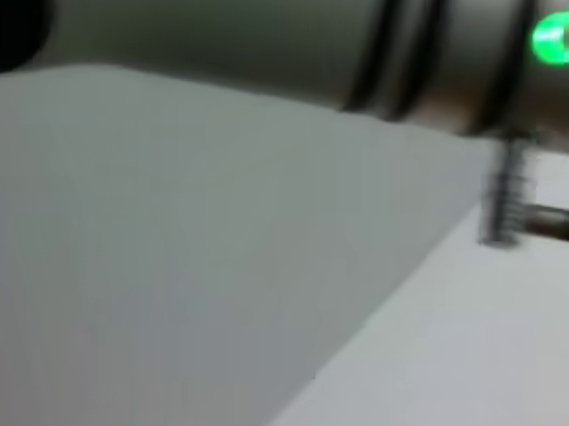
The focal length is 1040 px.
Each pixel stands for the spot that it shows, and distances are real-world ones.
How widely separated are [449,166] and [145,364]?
0.976ft

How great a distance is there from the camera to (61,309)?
63.2 centimetres

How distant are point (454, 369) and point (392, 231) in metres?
0.116

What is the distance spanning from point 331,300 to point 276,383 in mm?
73

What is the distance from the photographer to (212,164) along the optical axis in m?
0.680

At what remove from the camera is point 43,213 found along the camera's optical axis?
609mm

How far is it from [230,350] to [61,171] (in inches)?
7.53

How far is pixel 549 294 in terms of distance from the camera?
2.548 ft

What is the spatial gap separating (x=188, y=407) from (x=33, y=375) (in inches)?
4.94

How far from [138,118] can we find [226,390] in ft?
0.695

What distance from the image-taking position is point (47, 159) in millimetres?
603

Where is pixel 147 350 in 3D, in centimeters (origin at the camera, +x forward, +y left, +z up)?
(68.0, 9.0, -9.0)

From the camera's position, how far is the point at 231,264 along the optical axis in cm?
70.9

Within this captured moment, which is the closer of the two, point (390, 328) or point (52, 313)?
point (52, 313)

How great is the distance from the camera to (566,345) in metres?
0.736

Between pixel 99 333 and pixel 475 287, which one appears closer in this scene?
pixel 99 333

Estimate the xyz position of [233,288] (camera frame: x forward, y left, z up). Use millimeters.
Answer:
(716, 35, -52)

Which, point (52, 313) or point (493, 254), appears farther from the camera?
point (493, 254)

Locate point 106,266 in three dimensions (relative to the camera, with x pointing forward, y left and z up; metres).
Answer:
(0.646, 0.111, -0.033)

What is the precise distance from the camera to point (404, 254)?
819mm

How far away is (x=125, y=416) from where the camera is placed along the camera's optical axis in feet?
2.233
